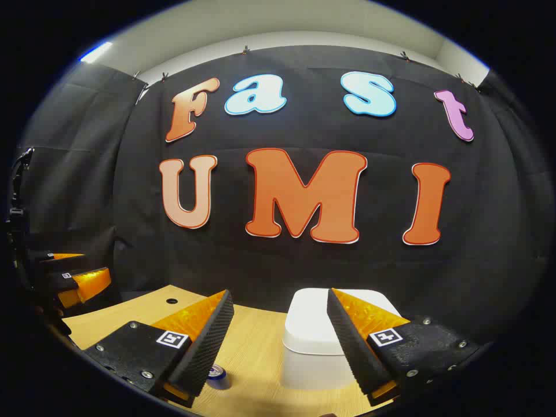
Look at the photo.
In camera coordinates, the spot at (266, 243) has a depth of 58.4 centimeters.
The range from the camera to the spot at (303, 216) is 53.8 centimeters.
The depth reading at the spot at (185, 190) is 63.8 centimeters.
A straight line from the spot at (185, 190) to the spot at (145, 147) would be 31.0 centimeters long.
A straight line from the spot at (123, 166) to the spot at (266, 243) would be 66.2 centimeters long.
